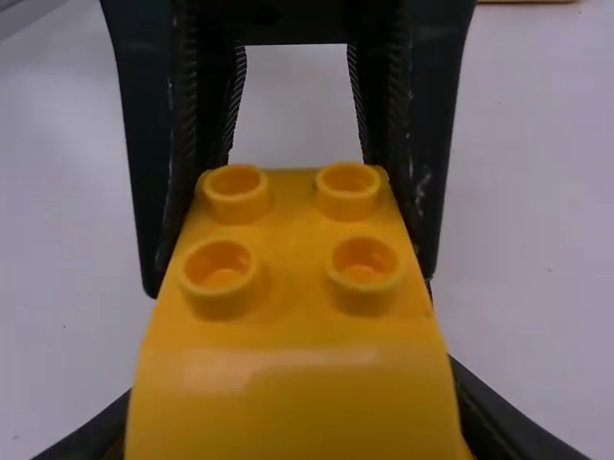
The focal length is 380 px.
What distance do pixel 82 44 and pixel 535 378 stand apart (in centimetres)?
34.5

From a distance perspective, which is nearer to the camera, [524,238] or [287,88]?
[524,238]

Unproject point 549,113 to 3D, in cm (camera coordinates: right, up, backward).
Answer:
(13.0, 6.5, -20.0)

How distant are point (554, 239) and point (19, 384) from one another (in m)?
0.18

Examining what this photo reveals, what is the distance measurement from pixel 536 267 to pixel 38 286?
168mm

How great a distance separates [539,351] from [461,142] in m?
0.11

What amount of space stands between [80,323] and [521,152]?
0.19m

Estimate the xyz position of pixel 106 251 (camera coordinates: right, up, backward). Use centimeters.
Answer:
(-7.3, -0.6, -13.5)

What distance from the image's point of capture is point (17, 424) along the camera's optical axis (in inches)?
3.72

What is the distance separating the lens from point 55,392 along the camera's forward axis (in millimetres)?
100

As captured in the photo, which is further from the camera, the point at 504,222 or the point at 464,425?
the point at 504,222

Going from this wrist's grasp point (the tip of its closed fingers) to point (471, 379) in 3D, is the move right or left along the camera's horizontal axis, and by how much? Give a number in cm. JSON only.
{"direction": "right", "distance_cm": 3.1}

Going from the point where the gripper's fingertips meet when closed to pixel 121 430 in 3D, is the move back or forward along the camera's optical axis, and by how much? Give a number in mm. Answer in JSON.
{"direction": "back", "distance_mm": 36}

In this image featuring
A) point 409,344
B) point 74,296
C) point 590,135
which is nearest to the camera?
point 409,344

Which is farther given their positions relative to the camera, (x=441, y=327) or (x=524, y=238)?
(x=524, y=238)

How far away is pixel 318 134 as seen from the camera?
18.8 cm

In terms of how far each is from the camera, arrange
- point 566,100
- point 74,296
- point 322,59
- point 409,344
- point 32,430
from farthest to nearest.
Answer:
point 322,59, point 566,100, point 74,296, point 32,430, point 409,344

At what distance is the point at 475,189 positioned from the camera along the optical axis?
0.513 ft

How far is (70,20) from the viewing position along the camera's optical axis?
12.50 inches

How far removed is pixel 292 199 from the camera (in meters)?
0.06

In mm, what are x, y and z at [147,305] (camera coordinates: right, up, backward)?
(-51, -22, -119)

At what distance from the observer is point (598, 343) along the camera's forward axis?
107 mm

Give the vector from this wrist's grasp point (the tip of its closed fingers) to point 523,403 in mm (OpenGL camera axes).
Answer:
(55, -9, -1)

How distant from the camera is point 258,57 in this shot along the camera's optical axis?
0.26 metres

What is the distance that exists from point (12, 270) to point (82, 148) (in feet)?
0.25

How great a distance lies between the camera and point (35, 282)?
0.13m

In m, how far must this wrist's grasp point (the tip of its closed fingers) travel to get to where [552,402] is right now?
0.06
